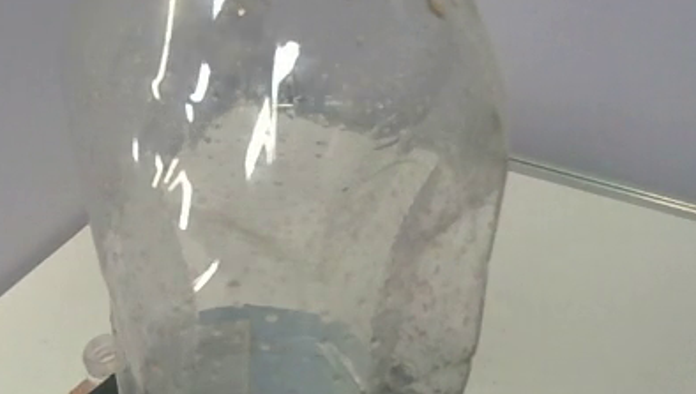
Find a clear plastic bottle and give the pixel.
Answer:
(285, 292)

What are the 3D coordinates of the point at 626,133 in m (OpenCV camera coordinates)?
(0.296, -0.065, 0.848)

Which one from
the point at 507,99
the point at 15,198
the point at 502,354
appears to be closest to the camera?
the point at 502,354

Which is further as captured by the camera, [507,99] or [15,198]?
[507,99]

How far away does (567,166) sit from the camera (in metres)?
0.910

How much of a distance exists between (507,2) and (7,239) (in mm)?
580

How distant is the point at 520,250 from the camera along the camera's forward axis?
766 millimetres

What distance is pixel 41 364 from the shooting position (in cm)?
69.3

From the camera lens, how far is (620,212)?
0.799 m

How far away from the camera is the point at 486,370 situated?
25.64 inches

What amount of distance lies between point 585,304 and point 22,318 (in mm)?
547

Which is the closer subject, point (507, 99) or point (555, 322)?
point (555, 322)

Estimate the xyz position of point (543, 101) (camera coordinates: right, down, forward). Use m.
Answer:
(0.215, -0.103, 0.882)

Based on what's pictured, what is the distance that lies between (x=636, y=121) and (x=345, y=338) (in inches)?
32.45

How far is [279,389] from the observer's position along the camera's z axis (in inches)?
2.79

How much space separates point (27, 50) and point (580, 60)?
0.559 m

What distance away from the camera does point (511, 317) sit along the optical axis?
0.696m

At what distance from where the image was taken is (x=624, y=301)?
702 millimetres
